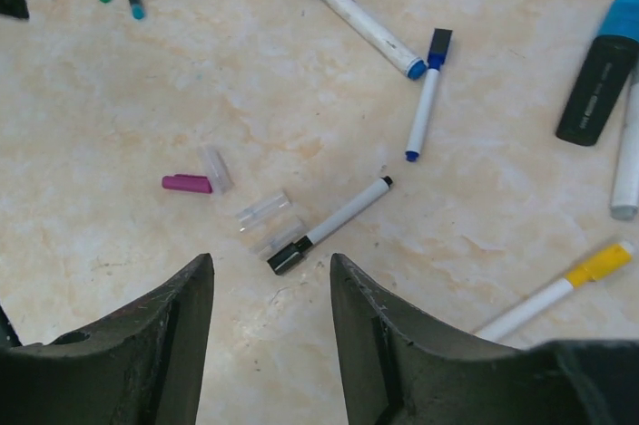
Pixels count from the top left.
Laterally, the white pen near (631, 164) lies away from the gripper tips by 22.1 cm to the right.
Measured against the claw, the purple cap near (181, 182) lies left.
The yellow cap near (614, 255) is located 21.5 cm from the end effector's fingertips.
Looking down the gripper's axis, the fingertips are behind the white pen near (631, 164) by 9.6 cm.
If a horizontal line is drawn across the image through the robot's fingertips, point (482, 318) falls below it.
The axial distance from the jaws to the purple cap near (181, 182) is 13.6 cm.
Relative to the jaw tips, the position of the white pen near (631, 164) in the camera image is higher.
